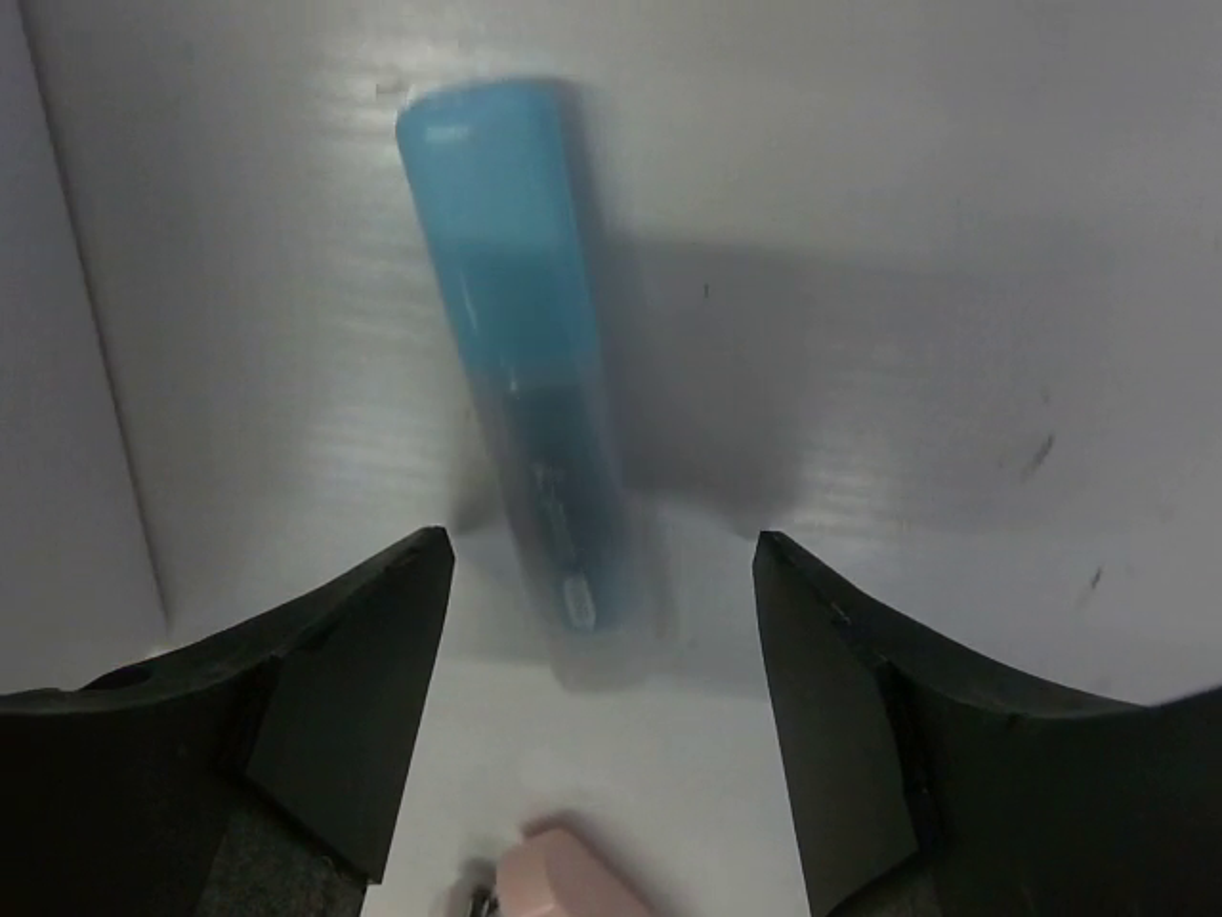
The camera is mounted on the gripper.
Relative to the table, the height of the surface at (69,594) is 23 mm.
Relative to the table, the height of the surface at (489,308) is 15 mm.
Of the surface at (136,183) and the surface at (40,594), the surface at (136,183) is lower.
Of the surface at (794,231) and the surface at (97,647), the surface at (97,647) is higher.
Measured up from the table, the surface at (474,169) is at 16 mm.
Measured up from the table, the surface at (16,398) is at 22 mm.
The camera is 130 mm above the table.
